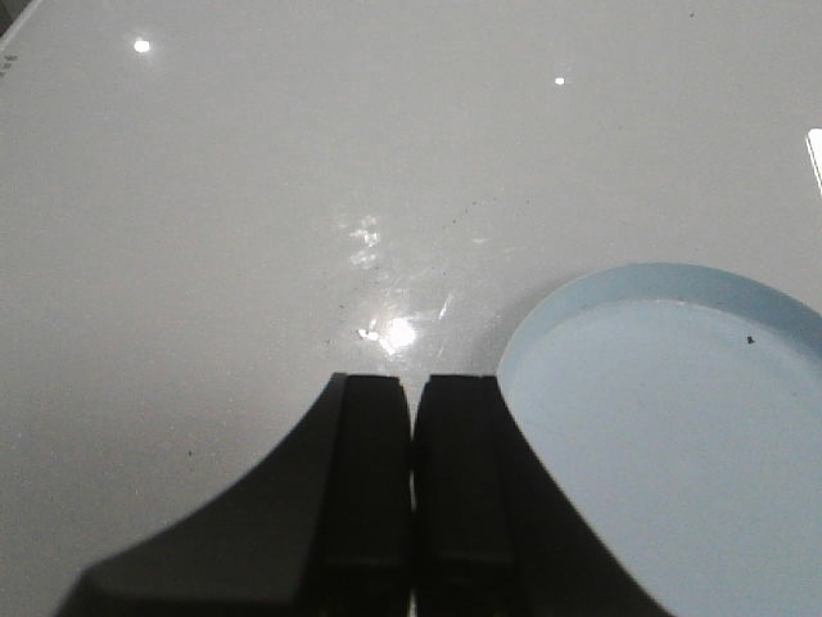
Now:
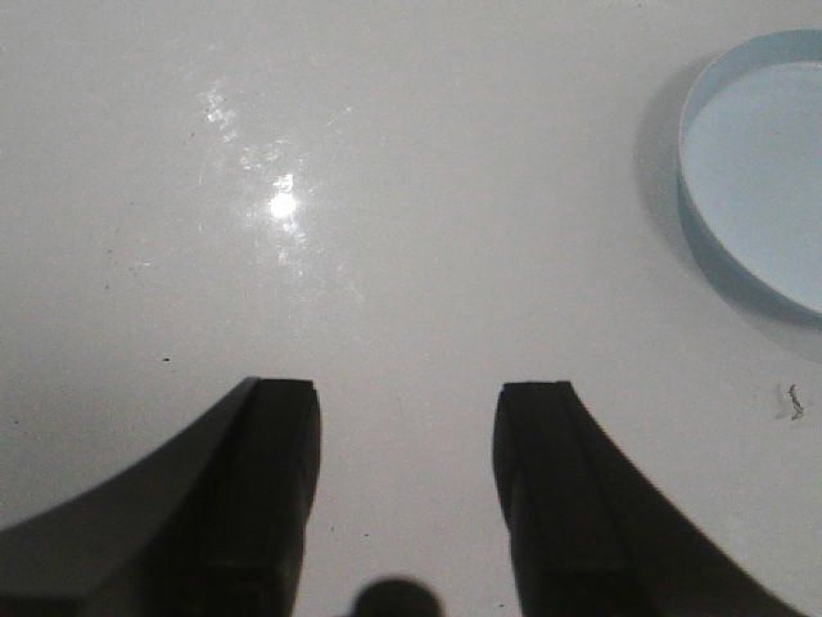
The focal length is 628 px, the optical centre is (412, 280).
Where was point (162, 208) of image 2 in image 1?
[403, 279]
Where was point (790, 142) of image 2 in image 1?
out of view
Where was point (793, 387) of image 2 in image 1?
out of view
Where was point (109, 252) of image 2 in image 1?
[340, 305]
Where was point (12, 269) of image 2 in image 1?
[242, 290]
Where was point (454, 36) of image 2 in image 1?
[749, 203]
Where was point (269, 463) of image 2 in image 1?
on the gripper
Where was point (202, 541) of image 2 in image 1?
on the gripper
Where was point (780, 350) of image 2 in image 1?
out of view
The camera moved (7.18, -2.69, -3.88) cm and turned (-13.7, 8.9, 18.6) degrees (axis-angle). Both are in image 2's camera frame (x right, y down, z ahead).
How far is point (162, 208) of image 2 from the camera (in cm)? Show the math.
In image 1: (403, 279)
Lens distortion: small
Without the rotation = (403, 279) rotated by (13.7, -8.9, -18.6) degrees = (279, 147)
Shift in x = 279 - 162 = 117 px
Pixels from centre = 279 - 412 = -133 px
Depth = (focal length * move right - pixels from centre * move ahead) / shift = (628 * 7.18 - (-133) * (-3.88)) / 117 = (4509.04 - 516.04) / 117 = 3993 / 117 = 34.1 cm
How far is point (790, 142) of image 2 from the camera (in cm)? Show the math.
In image 1: out of view, so can't triangulate
Estimated depth ~ 36.8 cm
